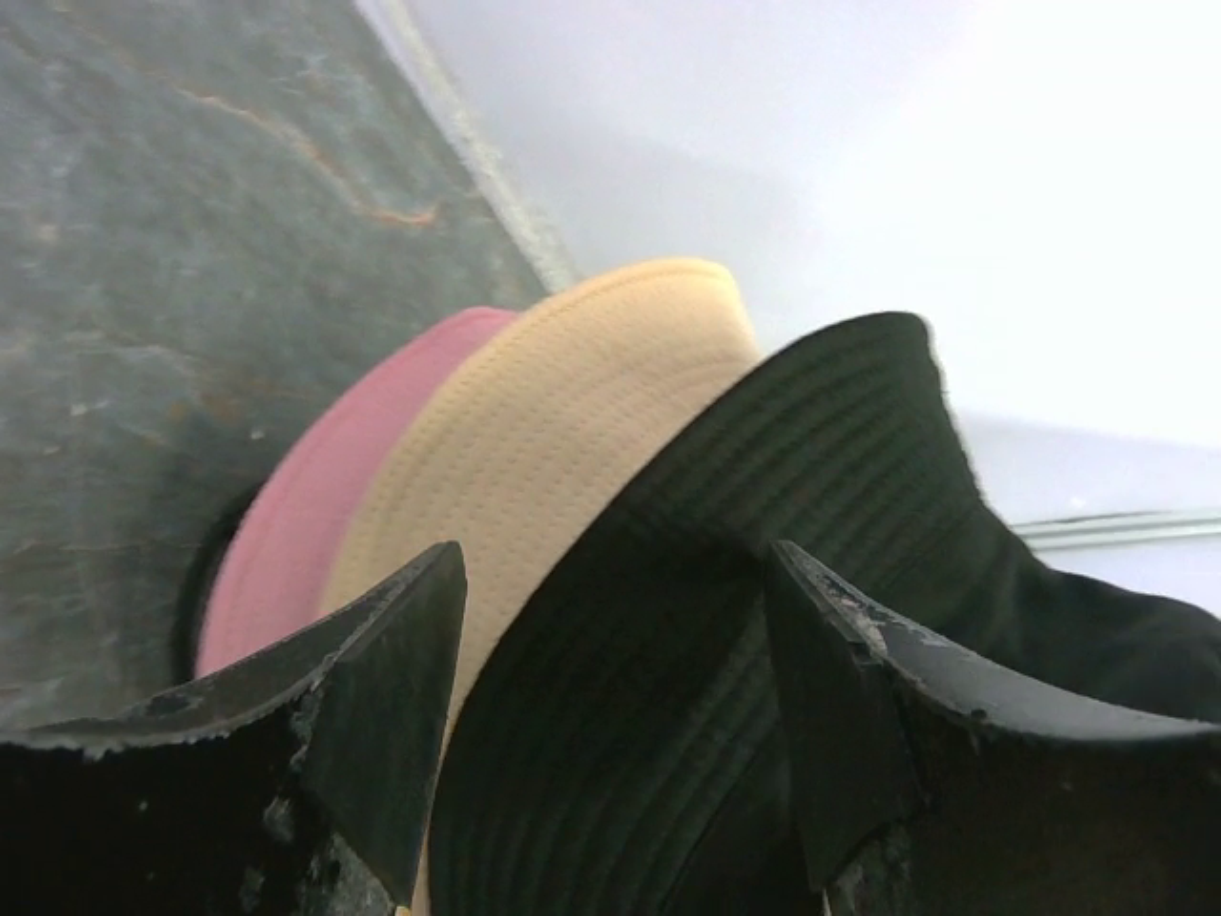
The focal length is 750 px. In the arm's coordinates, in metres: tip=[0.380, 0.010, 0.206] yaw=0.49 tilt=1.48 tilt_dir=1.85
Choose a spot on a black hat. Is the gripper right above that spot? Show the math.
Black hat: pixel (764, 573)
Going straight down, the gripper lands at: (610, 552)
Gap right in the image ≈ 0.008 m
Gap up in the image ≈ -0.006 m
Image right, in the arm's axes = (cos(yaw), sin(yaw)) = (cos(0.49), sin(0.49)) = (0.882, 0.471)
Image up, in the arm's axes = (-sin(yaw), cos(yaw)) = (-0.471, 0.882)
Move = gap right × image right + gap up × image up = 0.008 × (0.882, 0.471) + (-0.006) × (-0.471, 0.882) = (0.010, -0.002) m
New position = tip + move = (0.380, 0.010) + (0.010, -0.002) = (0.390, 0.008) m
Distance to move = √(0.010² + (-0.002)²) = 0.010 m
Lined up (within 0.02 m)? 0.010 < 0.02, so yes
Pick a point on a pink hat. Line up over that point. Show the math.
Pink hat: pixel (315, 516)
Going straight down, the gripper lands at: (610, 552)
Gap right in the image ≈ 0.022 m, after correcting for the viewing angle (in raw pixels, the point is left of the landing spot)
Gap up in the image ≈ 0.033 m
Image right, in the arm's axes = (cos(yaw), sin(yaw)) = (cos(0.49), sin(0.49)) = (0.882, 0.471)
Image up, in the arm's axes = (-sin(yaw), cos(yaw)) = (-0.471, 0.882)
Move = gap right × image right + gap up × image up = 0.022 × (0.882, 0.471) + 0.033 × (-0.471, 0.882) = (0.004, 0.039) m
New position = tip + move = (0.380, 0.010) + (0.004, 0.039) = (0.384, 0.049) m
Distance to move = √(0.004² + 0.039²) = 0.039 m
Lined up before the move (within 0.02 m)? 0.039 ≥ 0.02, so no
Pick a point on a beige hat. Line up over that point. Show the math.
Beige hat: pixel (554, 420)
Going straight down, the gripper lands at: (610, 552)
Gap right in the image ≈ 0.031 m, after correcting for the viewing angle (in raw pixels, the point is left of the landing spot)
Gap up in the image ≈ 0.054 m
Image right, in the arm's axes = (cos(yaw), sin(yaw)) = (cos(0.49), sin(0.49)) = (0.882, 0.471)
Image up, in the arm's axes = (-sin(yaw), cos(yaw)) = (-0.471, 0.882)
Move = gap right × image right + gap up × image up = 0.031 × (0.882, 0.471) + 0.054 × (-0.471, 0.882) = (0.002, 0.062) m
New position = tip + move = (0.380, 0.010) + (0.002, 0.062) = (0.382, 0.072) m
Distance to move = √(0.002² + 0.062²) = 0.062 m
Lined up before the move (within 0.02 m)? 0.062 ≥ 0.02, so no
